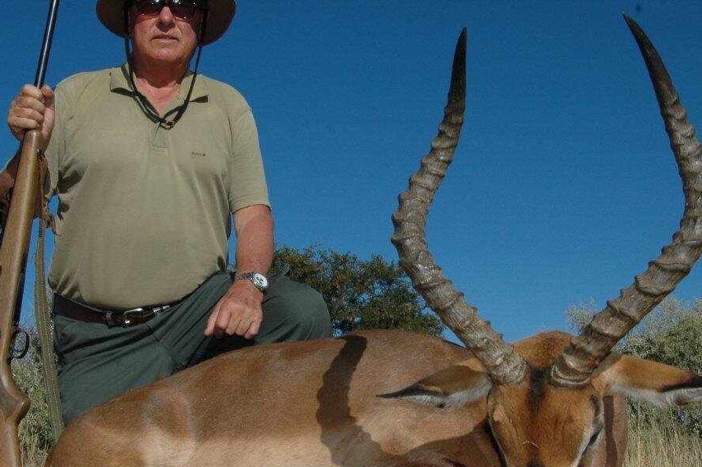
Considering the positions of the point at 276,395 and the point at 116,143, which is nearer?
the point at 276,395

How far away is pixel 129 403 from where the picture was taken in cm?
504

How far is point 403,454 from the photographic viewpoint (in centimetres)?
447

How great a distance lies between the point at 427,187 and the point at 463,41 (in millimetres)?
714

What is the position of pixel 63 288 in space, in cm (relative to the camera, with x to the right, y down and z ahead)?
(-212, 41, 624)

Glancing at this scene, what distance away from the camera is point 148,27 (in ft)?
20.8

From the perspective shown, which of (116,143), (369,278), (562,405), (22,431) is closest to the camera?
(562,405)

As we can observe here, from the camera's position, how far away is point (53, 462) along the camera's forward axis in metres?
4.94

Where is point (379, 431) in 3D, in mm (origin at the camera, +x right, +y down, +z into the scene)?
(154, 1067, 4585)

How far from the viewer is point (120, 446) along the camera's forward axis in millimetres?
4797

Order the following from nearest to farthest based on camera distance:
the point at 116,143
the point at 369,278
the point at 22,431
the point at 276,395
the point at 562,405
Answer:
1. the point at 562,405
2. the point at 276,395
3. the point at 116,143
4. the point at 22,431
5. the point at 369,278

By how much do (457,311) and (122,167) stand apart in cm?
305

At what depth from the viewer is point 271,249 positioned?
640 cm

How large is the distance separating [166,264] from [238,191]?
862 millimetres

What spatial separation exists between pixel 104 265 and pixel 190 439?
1708mm

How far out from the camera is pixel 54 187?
6.22m

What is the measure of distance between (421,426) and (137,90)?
3.42 metres

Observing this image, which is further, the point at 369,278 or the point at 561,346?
the point at 369,278

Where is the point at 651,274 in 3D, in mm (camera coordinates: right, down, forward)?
(1331, 182, 3823)

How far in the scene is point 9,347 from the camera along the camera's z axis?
205 inches

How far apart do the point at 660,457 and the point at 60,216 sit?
242 inches

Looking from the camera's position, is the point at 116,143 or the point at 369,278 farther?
the point at 369,278

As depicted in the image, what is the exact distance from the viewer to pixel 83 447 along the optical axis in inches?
190
